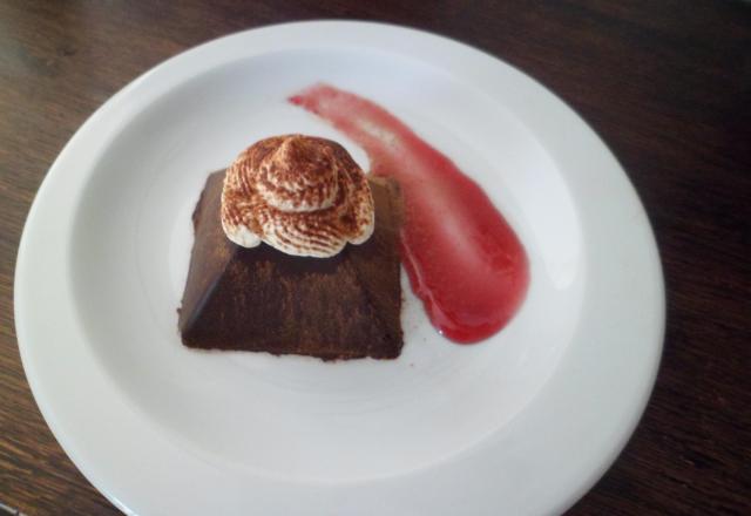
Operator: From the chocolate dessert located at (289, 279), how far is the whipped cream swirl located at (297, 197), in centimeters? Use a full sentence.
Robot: The straight-line distance between the chocolate dessert located at (289, 279) and the whipped cream swirl located at (297, 197) is 2.9 cm.
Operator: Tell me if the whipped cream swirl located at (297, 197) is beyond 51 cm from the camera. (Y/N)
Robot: N.
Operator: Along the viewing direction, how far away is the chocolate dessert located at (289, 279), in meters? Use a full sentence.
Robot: Relative to the camera, the chocolate dessert located at (289, 279) sits at a depth of 0.263 m.
